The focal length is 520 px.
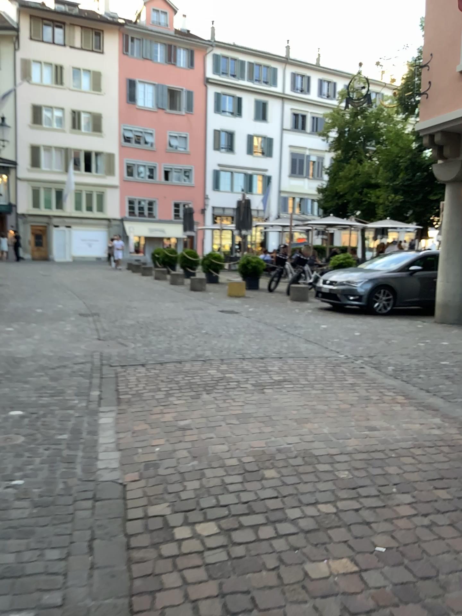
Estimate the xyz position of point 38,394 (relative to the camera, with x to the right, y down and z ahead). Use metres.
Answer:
(-1.65, 0.81, 4.46)

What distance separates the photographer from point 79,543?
226 cm

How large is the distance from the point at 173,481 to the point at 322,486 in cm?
81

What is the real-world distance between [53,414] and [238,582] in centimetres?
244

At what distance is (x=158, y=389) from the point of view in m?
4.64

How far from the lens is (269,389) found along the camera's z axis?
4.63 metres

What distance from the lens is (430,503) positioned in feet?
8.40

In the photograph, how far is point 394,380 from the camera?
4.97 metres

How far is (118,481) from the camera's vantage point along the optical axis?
9.34ft

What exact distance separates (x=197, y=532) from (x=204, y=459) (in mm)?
771

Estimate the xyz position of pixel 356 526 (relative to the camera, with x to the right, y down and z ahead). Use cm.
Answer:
(57, 103, 235)

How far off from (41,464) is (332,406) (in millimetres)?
2214

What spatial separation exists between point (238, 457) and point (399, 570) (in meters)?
1.26

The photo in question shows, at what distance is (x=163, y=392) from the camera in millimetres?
4566

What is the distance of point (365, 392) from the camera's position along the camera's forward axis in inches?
179

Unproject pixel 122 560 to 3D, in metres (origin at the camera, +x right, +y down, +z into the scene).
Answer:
(-0.45, 1.08, 2.15)

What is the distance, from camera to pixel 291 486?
2.75 meters

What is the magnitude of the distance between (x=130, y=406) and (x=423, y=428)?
223cm
